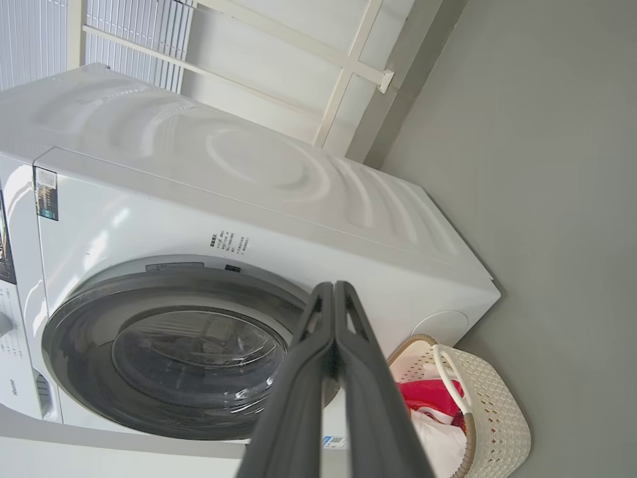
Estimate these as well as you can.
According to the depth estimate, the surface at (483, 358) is 592 mm from the camera.
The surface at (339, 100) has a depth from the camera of 1300 mm.
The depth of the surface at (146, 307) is 459 mm.
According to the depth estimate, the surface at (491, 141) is 753 mm from the camera.
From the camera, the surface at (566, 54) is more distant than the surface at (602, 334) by 194 mm.
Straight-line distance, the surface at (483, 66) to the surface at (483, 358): 731 mm.
